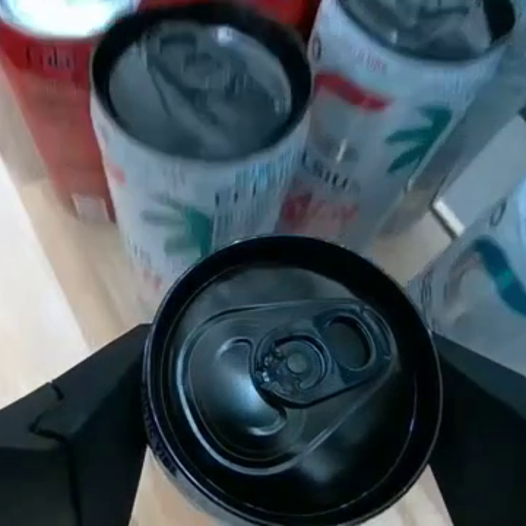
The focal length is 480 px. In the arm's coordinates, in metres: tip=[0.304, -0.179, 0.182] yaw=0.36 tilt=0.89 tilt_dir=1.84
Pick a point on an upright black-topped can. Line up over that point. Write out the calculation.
Upright black-topped can: pixel (292, 383)
Where the gripper would land: (283, 346)
Gap right in the image ≈ -0.003 m
Gap up in the image ≈ -0.013 m
Image right, in the arm's axes = (cos(yaw), sin(yaw)) = (cos(0.36), sin(0.36)) = (0.936, 0.352)
Image up, in the arm's axes = (-sin(yaw), cos(yaw)) = (-0.352, 0.936)
Move = gap right × image right + gap up × image up = -0.003 × (0.936, 0.352) + (-0.013) × (-0.352, 0.936) = (0.002, -0.013) m
New position = tip + move = (0.304, -0.179) + (0.002, -0.013) = (0.306, -0.192) m
Distance to move = √(0.002² + (-0.013)²) = 0.013 m
Lined up before moving (within 0.02 m)? 0.013 < 0.02, so yes
